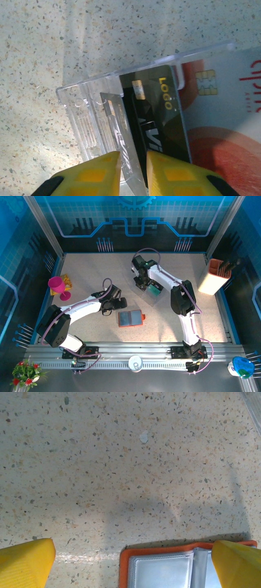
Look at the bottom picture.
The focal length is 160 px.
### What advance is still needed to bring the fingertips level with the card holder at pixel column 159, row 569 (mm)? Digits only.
25

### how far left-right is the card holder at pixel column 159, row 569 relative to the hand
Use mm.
right by 24

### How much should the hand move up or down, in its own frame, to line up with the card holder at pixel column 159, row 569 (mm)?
down by 53

